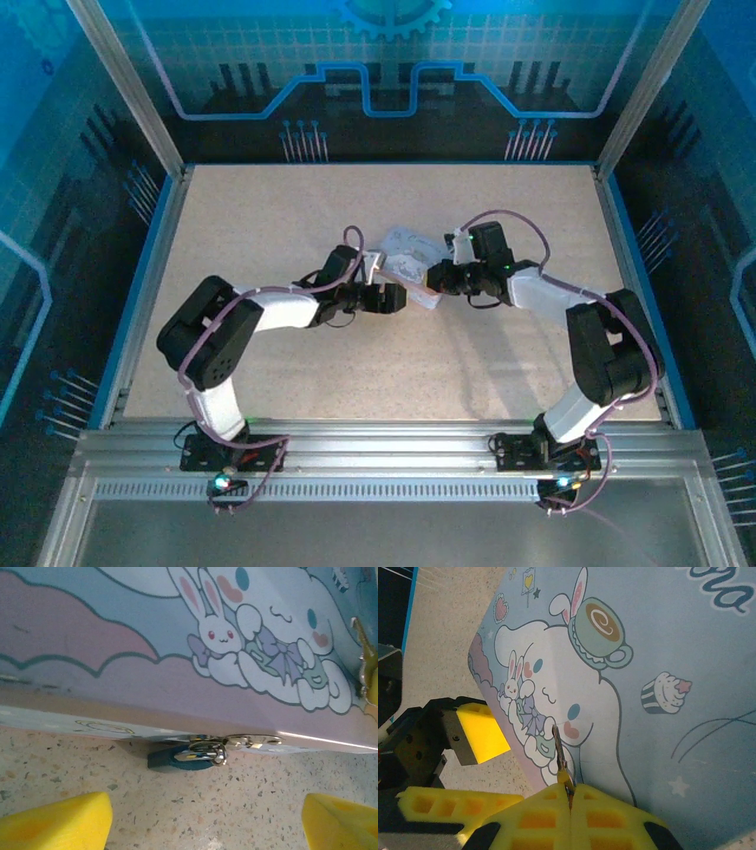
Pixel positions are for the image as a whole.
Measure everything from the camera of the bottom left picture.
**Question:** how far from the padlock at column 180, row 758 are the gripper tips right now
(in centimetres) No need to be exact. Reply in plain English.
**Answer:** 2 cm away.

